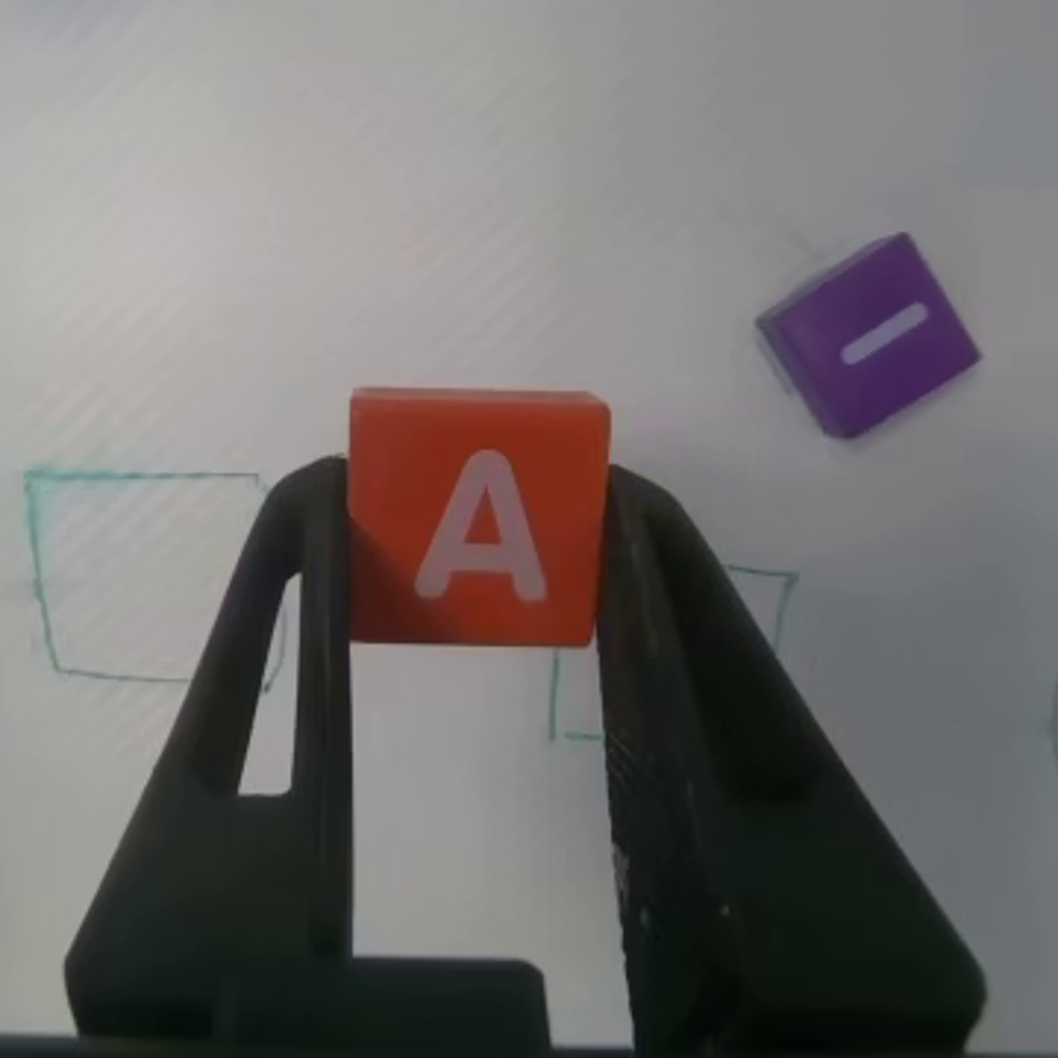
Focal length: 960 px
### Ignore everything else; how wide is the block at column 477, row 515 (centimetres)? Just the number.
3.0

